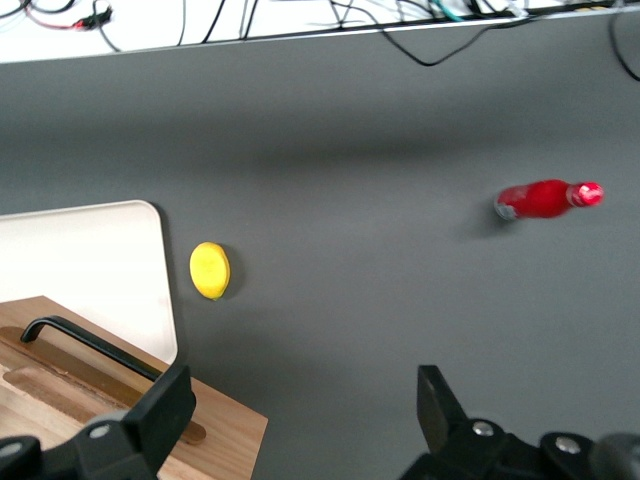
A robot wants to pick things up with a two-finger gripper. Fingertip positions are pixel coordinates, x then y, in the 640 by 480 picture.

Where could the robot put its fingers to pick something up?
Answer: [[564, 221], [590, 170]]

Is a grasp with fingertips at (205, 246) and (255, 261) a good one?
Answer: No

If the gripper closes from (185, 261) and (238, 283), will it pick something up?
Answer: Yes

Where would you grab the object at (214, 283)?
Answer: [[187, 262], [236, 279]]

